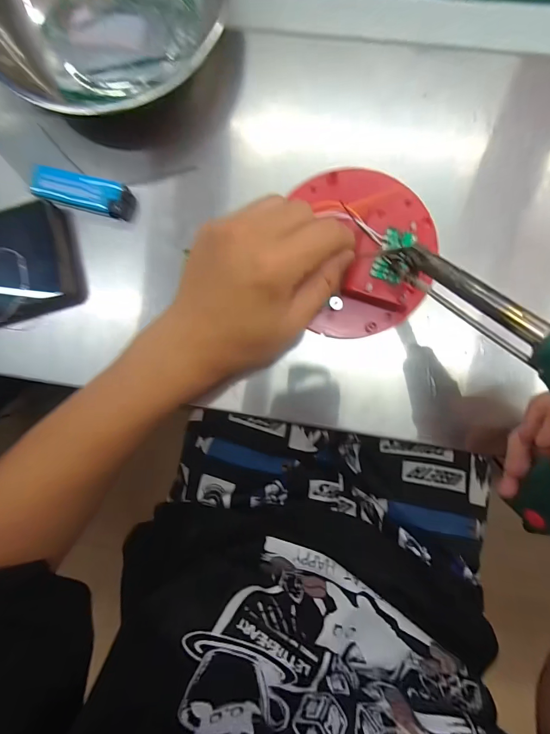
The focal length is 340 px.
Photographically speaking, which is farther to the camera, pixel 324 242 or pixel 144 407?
pixel 144 407

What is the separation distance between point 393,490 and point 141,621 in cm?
25.7

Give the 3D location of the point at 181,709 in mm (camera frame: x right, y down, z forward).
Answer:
(-61, 223, 228)

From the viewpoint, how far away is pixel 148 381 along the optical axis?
0.724 ft

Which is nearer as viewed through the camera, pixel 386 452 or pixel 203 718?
pixel 203 718

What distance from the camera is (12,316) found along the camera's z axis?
0.793 feet

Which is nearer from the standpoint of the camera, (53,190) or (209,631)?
(53,190)

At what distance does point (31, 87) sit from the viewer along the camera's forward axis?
236 millimetres

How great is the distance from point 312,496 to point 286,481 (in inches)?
1.28

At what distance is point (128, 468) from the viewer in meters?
0.426

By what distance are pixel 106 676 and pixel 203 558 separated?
0.107 meters

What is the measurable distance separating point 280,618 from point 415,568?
0.453 ft

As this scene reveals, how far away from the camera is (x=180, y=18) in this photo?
25.8 centimetres

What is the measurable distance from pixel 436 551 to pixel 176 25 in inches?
20.46

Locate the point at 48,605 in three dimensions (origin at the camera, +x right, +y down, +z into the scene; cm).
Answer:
(-16.1, 16.9, 24.6)

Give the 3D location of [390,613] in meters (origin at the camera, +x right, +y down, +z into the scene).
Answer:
(0.097, 0.205, 0.288)

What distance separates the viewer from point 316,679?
0.862 feet

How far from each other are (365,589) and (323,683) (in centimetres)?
6.9

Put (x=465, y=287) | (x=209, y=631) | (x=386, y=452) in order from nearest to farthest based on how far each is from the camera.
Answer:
(x=465, y=287) → (x=209, y=631) → (x=386, y=452)

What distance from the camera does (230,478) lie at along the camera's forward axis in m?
0.365

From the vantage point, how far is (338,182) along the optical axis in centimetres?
24.3

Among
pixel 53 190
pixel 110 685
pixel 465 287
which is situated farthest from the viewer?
pixel 53 190

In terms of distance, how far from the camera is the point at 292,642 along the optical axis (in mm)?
285
